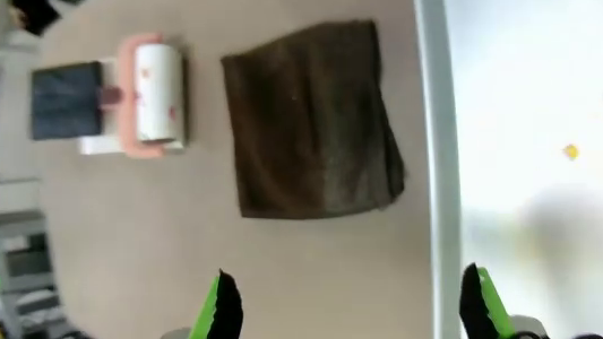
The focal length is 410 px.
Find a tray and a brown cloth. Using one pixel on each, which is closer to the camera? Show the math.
Tray: at (556, 25), depth ≈ 25.8 cm
Brown cloth: at (317, 153), depth ≈ 34.8 cm
Compare the depths: 25.8 < 34.8
Closer to the camera: tray
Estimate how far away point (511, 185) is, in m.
0.280
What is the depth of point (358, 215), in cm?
34.4
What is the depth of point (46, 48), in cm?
66.8
